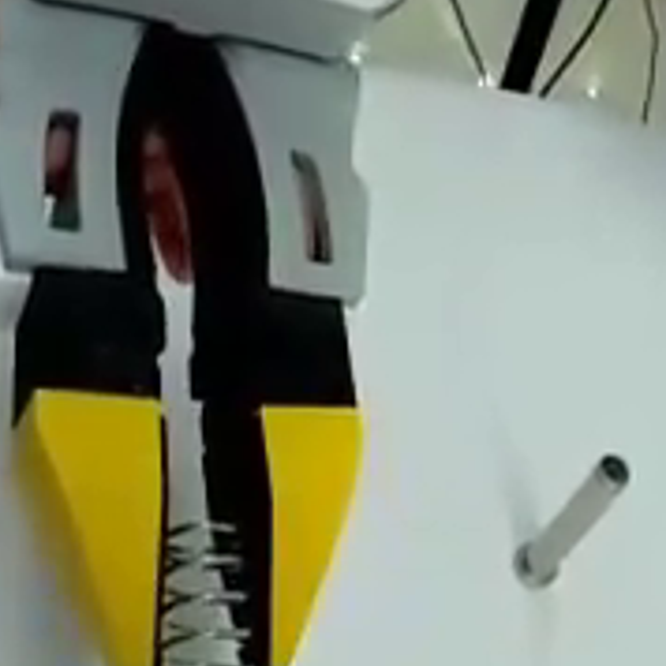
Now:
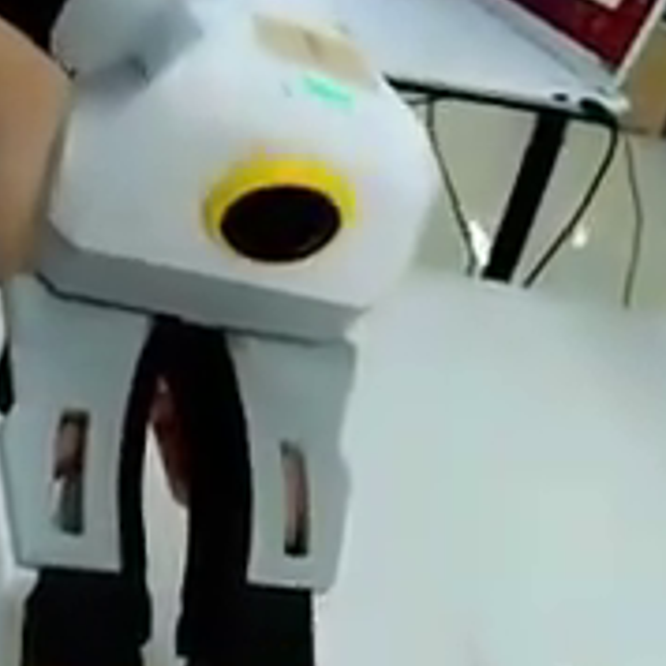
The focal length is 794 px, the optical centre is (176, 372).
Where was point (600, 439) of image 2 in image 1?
[624, 245]
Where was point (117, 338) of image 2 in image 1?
[108, 43]
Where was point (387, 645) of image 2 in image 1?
[414, 438]
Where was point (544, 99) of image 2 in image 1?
out of view
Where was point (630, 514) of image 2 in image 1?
[659, 319]
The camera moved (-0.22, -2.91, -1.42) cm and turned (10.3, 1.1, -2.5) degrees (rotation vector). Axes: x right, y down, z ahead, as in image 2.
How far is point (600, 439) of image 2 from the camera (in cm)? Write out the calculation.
In image 1: (624, 245)
Lens distortion: too large to triangulate
Depth by eye ≈ 42.5 cm
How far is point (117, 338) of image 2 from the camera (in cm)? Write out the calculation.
In image 1: (108, 43)
Lens distortion: too large to triangulate
Depth by eye ≈ 17.1 cm
